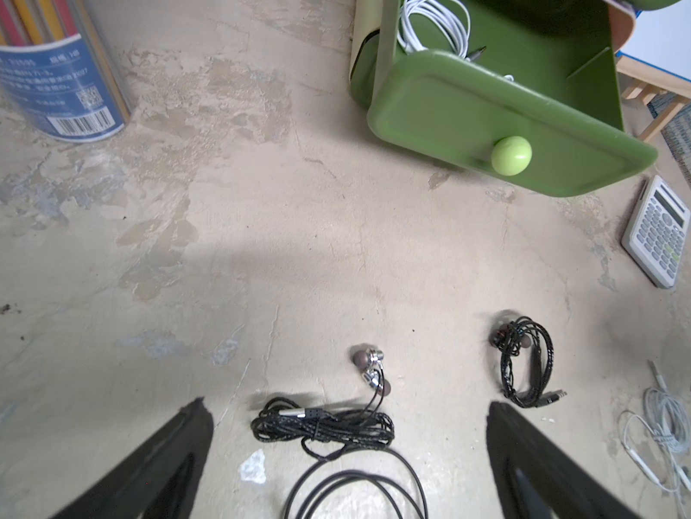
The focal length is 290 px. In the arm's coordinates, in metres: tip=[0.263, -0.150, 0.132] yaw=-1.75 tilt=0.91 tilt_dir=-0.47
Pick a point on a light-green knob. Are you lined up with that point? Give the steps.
Light-green knob: pixel (513, 150)
Where the gripper would land if lowered vertically: (294, 398)
Error right in the picture ≈ 0.111 m
Error up in the picture ≈ 0.136 m
Picture right, in the arm's axes = (cos(yaw), sin(yaw)) = (cos(-1.75), sin(-1.75)) = (-0.178, -0.984)
Picture up, in the arm's axes = (-sin(yaw), cos(yaw)) = (0.984, -0.178)
Move = error right × picture right + error up × picture up = 0.111 × (-0.178, -0.984) + 0.136 × (0.984, -0.178) = (0.114, -0.133) m
Target = tip + move = (0.263, -0.150) + (0.114, -0.133) = (0.377, -0.283) m
Distance to move = √(0.114² + (-0.133)²) = 0.175 m
Lined up (within 0.02 m)? 0.175 ≥ 0.02, so no
